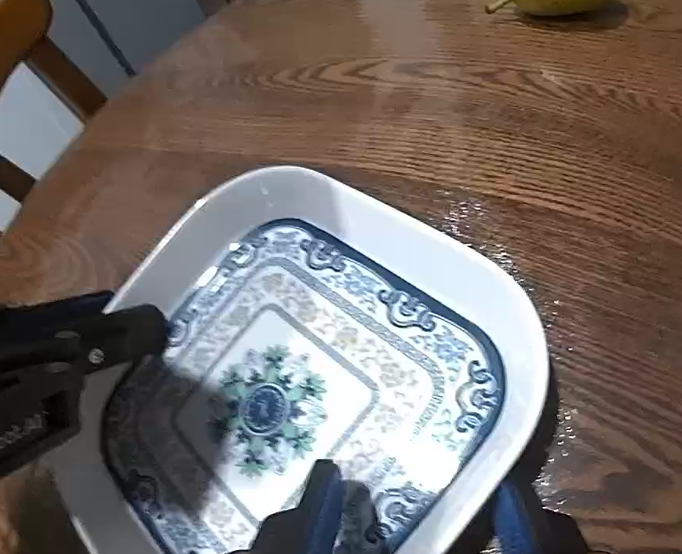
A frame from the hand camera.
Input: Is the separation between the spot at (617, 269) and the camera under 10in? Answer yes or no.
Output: yes
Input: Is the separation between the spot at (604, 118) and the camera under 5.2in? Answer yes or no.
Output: no
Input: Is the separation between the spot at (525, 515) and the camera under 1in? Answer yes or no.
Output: no
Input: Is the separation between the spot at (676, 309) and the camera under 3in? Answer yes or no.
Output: no
